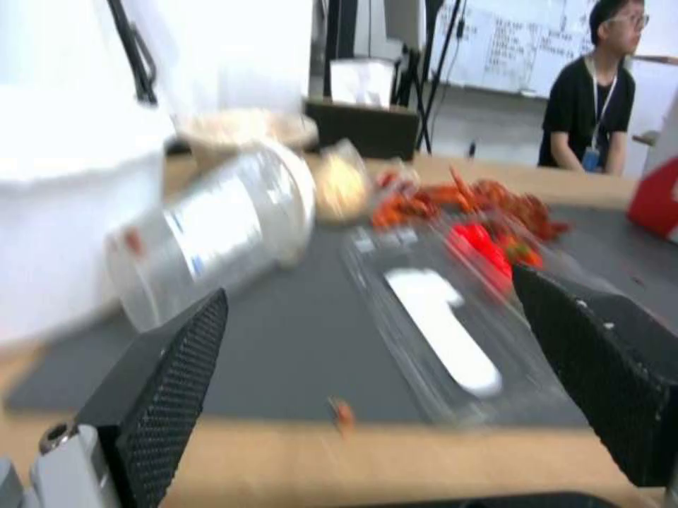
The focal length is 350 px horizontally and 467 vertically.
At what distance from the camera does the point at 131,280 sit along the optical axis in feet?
0.712

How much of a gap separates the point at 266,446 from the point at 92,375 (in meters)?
0.114

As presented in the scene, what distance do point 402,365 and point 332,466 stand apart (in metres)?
0.079

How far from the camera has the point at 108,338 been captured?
228 millimetres

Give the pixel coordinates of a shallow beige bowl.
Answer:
(244, 127)

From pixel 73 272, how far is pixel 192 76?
1.845 feet

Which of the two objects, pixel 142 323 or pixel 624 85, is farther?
pixel 624 85

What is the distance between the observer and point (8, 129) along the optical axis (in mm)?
301

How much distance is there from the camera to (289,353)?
23.9 centimetres

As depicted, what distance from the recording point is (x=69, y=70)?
2.136 feet

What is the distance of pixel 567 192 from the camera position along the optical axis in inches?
25.73

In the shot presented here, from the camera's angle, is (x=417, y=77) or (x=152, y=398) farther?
(x=417, y=77)

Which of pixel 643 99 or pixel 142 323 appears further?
pixel 643 99

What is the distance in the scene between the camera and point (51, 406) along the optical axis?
18.6 centimetres

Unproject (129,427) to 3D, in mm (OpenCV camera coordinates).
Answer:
(-42, 26, 68)

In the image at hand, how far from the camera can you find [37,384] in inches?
7.68

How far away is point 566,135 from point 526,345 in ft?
6.596

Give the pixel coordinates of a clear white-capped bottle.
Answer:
[212,233]

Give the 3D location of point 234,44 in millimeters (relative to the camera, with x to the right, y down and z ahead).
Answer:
(-200, -306, 647)
